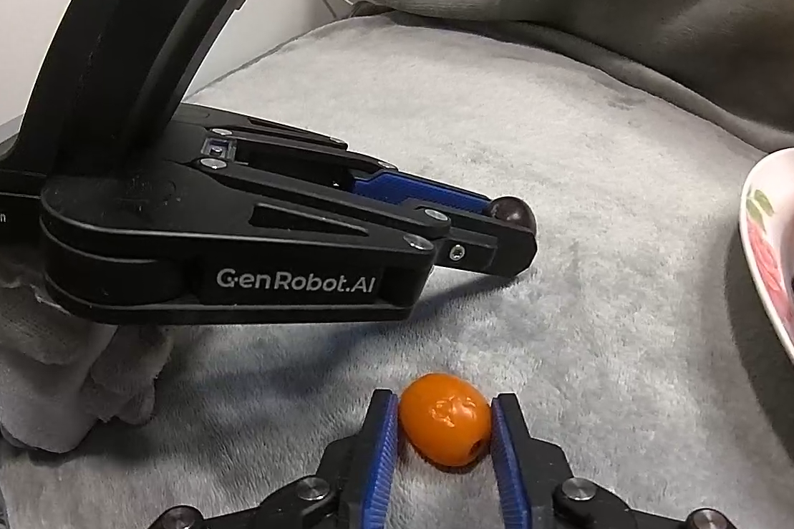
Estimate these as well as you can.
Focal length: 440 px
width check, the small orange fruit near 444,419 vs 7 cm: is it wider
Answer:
no
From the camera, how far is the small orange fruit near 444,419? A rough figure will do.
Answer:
approximately 12 cm
